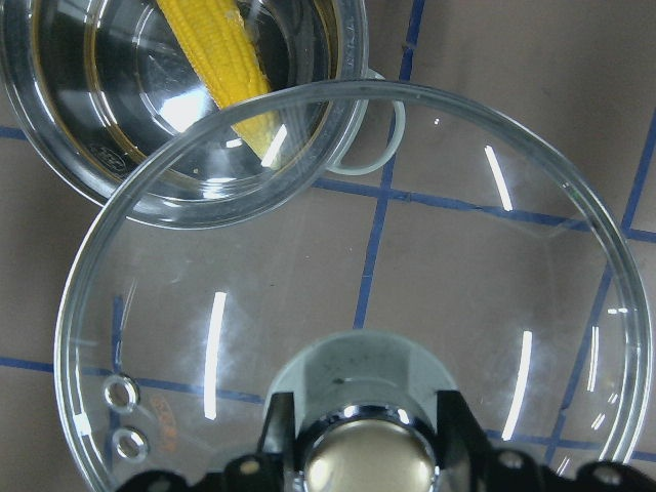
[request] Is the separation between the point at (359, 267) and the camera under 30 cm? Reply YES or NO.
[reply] NO
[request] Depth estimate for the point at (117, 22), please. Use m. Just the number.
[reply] 0.38
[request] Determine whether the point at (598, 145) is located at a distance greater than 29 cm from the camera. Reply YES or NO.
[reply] YES
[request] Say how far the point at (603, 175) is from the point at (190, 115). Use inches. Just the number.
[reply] 15
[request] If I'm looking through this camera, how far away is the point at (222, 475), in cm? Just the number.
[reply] 11
